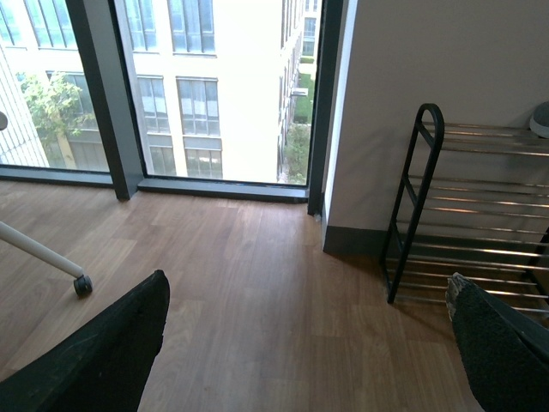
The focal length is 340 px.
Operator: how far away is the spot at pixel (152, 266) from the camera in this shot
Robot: It's 100.4 centimetres away.
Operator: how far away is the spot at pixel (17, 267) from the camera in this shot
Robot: It's 100.2 centimetres away.
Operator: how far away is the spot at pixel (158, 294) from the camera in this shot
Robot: It's 8.9 centimetres away.
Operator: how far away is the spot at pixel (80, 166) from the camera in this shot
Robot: It's 143.4 centimetres away.
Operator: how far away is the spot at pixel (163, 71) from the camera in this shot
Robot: It's 117.9 centimetres away.
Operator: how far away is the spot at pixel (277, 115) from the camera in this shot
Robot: It's 119.8 centimetres away.
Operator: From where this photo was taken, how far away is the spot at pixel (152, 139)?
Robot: Approximately 133.6 centimetres.
